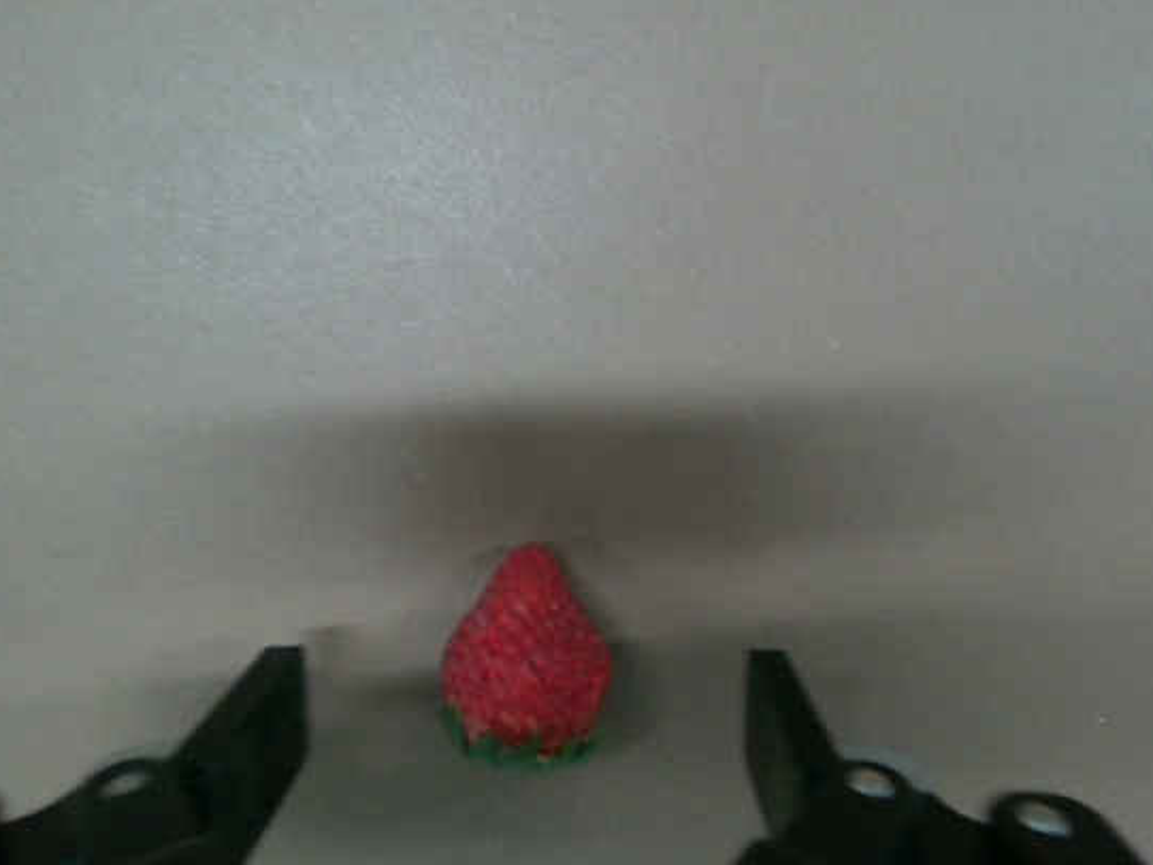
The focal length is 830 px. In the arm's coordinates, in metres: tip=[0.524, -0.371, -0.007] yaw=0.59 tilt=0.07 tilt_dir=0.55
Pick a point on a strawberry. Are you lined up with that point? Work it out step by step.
Strawberry: pixel (525, 661)
Spot straight below the gripper: (525, 675)
Gap right in the image: about -0.001 m
Gap up in the image: about 0.011 m
Image right, in the arm's axes = (cos(yaw), sin(yaw)) = (cos(0.59), sin(0.59)) = (0.831, 0.556)
Image up, in the arm's axes = (-sin(yaw), cos(yaw)) = (-0.556, 0.831)
Move = gap right * image right + gap up * image up = -0.001 * (0.831, 0.556) + 0.011 * (-0.556, 0.831) = (-0.007, 0.009) m
Target = tip + move = (0.524, -0.371) + (-0.007, 0.009) = (0.517, -0.362) m
Length of the move = sqrt((-0.007)^2 + 0.009^2) = 0.011 m
Lined up (within 0.02 m)? 0.011 < 0.02, so yes
